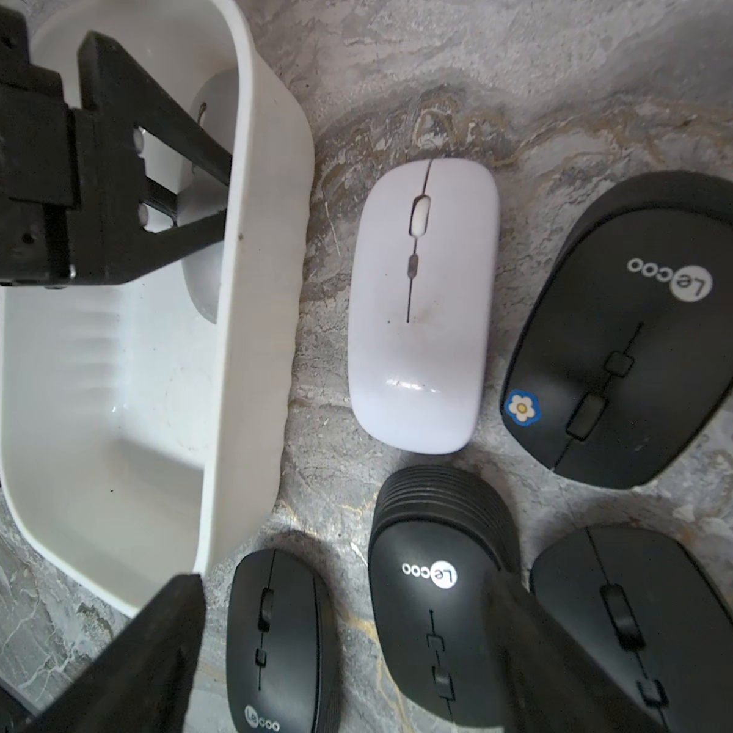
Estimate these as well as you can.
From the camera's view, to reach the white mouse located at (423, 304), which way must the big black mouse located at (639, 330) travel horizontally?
left
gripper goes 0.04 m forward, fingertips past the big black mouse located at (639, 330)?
no
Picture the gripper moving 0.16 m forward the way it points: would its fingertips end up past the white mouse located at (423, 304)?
yes
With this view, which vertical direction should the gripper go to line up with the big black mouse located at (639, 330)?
up
